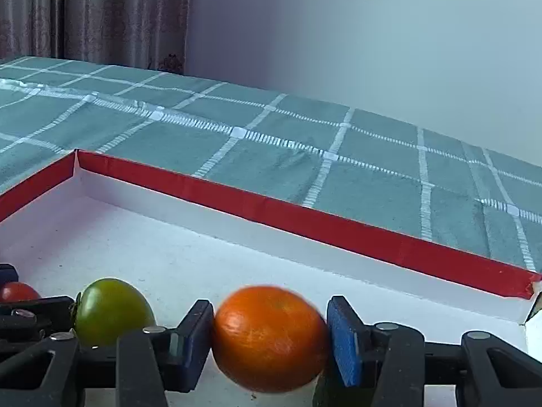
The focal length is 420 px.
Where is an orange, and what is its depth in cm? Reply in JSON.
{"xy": [270, 340], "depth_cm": 11.9}
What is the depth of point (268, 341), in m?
0.118
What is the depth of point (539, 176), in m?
0.445
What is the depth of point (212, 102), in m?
0.480
